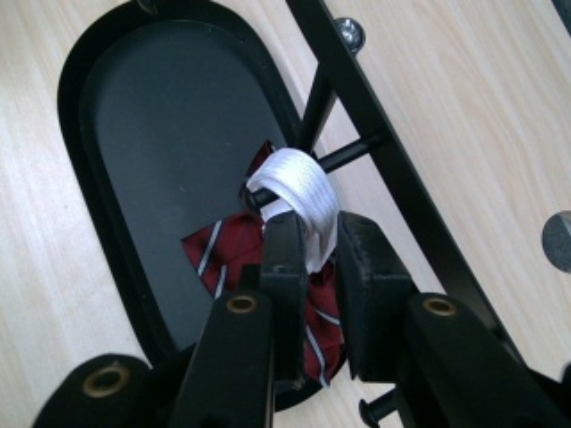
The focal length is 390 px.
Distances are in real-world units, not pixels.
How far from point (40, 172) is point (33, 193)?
0.02 meters

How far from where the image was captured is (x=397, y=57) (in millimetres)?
315

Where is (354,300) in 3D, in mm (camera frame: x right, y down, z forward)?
(14, 18, 81)

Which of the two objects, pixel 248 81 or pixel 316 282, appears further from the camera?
pixel 248 81

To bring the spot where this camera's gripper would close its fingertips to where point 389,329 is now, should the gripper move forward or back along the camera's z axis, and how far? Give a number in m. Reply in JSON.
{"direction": "back", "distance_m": 0.038}

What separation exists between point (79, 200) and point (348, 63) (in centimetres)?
24.8

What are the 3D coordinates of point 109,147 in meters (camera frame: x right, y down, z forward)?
(-0.130, -0.050, 0.285)

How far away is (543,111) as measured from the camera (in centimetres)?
31.9

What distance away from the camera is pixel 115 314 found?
272 millimetres

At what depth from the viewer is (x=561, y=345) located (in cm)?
29.4

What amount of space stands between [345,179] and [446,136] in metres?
0.09

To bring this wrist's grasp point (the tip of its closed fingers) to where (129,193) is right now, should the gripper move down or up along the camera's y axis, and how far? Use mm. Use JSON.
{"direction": "up", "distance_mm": 21}

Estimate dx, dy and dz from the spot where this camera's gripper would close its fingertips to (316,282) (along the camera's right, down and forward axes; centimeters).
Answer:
(1.4, 4.0, 15.1)

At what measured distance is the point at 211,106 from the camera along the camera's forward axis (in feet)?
0.96

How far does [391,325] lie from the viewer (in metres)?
0.07

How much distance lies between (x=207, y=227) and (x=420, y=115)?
0.19 metres

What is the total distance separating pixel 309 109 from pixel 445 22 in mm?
220

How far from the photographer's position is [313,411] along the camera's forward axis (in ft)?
0.90

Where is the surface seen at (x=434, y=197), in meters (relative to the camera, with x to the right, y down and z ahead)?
(0.115, -0.013, 0.301)

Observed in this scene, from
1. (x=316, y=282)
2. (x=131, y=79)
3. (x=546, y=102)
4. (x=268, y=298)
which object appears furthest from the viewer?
(x=546, y=102)

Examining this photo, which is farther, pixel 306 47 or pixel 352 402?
pixel 306 47

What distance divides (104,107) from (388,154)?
25.2 centimetres

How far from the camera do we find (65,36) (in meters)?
0.30

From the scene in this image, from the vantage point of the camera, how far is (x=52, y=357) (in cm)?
26.6

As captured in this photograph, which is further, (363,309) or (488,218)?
(488,218)

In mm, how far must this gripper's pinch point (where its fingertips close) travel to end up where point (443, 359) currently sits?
61

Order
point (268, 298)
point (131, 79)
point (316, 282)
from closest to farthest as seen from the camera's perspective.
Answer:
point (268, 298) < point (316, 282) < point (131, 79)
